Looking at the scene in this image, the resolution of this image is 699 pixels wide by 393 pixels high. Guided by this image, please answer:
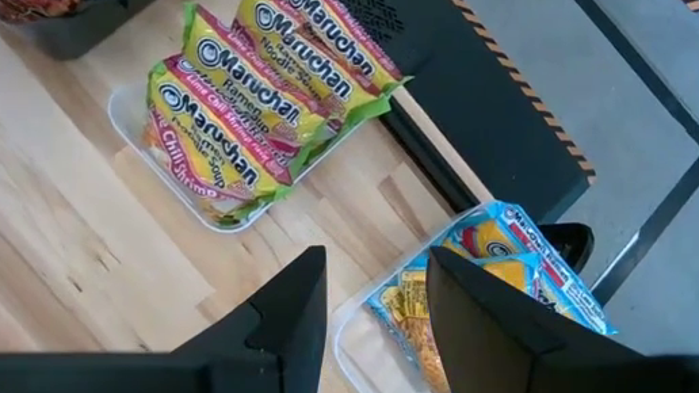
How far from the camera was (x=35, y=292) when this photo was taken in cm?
34.9

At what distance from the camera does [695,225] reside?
1.510m

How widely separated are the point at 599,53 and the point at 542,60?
23.9 cm

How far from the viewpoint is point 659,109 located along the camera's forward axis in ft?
5.111

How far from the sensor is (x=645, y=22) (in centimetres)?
161.1

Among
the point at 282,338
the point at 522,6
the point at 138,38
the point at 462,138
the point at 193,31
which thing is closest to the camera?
the point at 282,338

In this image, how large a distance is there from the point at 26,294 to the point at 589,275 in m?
1.454

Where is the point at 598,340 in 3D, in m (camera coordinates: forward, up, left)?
(0.063, -0.020, -0.035)

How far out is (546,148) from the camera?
1.422 meters

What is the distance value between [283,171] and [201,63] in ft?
0.359

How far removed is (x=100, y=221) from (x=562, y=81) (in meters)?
1.513

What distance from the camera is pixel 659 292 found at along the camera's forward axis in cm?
143.1

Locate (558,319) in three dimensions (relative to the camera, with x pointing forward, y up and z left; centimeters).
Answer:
(6.9, -1.9, -3.3)

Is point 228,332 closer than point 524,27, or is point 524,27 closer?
point 228,332

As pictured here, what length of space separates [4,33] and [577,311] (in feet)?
1.744

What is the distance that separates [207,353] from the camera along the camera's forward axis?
57 mm

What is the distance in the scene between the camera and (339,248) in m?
0.420

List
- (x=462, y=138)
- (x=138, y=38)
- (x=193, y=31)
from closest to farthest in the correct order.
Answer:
(x=193, y=31), (x=138, y=38), (x=462, y=138)

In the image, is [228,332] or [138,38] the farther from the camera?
[138,38]

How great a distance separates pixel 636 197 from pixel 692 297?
0.376m

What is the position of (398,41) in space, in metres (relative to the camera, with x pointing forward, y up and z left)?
(1.345, 0.478, -0.152)

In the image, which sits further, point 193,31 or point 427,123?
point 427,123

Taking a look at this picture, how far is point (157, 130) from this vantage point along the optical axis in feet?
1.084
